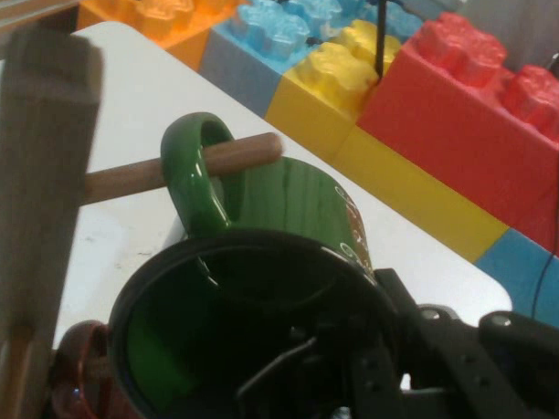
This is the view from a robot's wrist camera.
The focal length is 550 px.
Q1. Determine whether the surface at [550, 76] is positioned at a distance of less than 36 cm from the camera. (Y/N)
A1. N

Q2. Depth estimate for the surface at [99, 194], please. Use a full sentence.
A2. From the lens, the surface at [99, 194] is about 16.4 cm away.

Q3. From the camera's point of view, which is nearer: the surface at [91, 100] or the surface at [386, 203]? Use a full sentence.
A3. In the comparison between the surface at [91, 100] and the surface at [386, 203], the closer to the camera is the surface at [91, 100].

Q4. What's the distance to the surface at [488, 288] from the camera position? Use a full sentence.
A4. Looking through the camera, the surface at [488, 288] is about 63.0 cm away.

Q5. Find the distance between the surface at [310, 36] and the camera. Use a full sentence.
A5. The camera is separated from the surface at [310, 36] by 105.0 cm.

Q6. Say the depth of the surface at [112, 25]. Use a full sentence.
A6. The range from the camera to the surface at [112, 25] is 68.2 cm.

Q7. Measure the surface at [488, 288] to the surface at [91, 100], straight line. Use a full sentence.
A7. The surface at [91, 100] lies at a distance from the surface at [488, 288] of about 58.4 cm.

